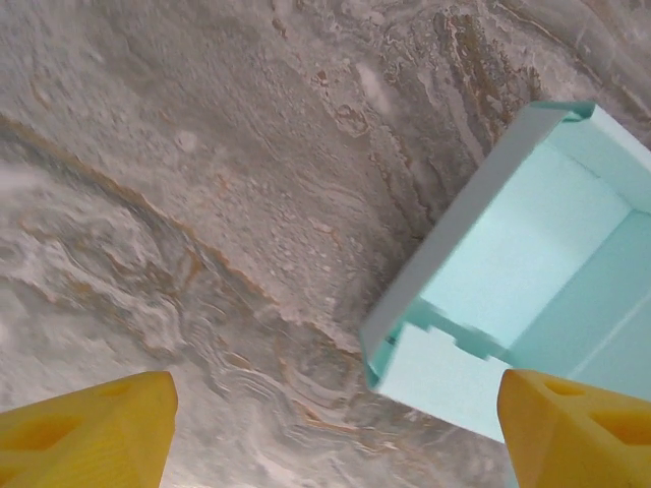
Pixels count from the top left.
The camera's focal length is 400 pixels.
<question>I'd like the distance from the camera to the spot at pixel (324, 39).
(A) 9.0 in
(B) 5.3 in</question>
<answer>A</answer>
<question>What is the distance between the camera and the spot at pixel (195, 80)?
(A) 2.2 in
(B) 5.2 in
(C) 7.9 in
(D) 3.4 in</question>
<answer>C</answer>
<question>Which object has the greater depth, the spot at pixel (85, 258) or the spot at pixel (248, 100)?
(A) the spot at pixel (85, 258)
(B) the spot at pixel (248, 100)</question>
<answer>B</answer>
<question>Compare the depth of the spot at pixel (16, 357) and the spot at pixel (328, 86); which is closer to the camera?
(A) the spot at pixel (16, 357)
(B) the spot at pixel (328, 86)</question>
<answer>A</answer>
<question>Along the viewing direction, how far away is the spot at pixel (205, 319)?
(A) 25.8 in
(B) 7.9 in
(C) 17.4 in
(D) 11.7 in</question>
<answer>B</answer>
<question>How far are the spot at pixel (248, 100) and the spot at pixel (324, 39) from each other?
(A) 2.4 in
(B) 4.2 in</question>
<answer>A</answer>
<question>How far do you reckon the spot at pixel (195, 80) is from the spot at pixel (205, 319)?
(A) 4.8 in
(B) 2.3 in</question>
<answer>A</answer>
